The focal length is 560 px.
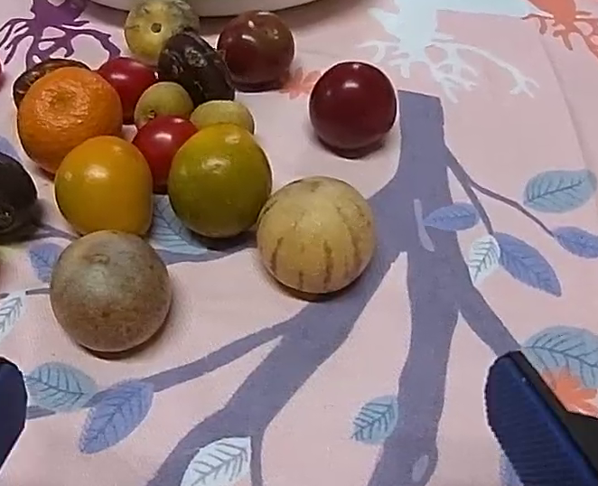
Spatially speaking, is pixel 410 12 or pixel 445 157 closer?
pixel 445 157

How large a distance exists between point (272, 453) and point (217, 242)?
0.086 metres

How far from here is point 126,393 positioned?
0.167 m

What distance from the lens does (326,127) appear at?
0.242m

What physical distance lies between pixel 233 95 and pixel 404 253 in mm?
107

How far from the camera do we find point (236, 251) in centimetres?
21.0

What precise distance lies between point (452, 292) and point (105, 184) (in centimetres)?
13.3

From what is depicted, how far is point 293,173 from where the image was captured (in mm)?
240

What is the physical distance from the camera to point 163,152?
216 millimetres

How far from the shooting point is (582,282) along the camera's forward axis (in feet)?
0.679

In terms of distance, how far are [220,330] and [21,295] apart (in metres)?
0.075

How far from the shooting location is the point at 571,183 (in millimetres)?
245

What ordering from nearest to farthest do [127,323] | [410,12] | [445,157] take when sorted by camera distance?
1. [127,323]
2. [445,157]
3. [410,12]

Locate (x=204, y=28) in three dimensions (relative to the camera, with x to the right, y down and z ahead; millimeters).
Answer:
(-56, -129, 313)

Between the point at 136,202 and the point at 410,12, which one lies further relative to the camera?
the point at 410,12

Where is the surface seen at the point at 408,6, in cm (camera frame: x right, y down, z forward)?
(7.8, -16.1, 35.4)

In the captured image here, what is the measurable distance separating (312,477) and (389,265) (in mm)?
88

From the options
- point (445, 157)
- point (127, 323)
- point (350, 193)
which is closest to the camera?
point (127, 323)

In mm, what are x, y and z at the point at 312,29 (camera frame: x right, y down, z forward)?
(9, -131, 326)

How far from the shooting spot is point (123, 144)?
198 millimetres

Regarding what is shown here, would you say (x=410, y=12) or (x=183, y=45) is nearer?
(x=183, y=45)

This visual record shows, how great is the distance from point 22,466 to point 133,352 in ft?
0.178

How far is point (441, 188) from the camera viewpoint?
24.1 centimetres
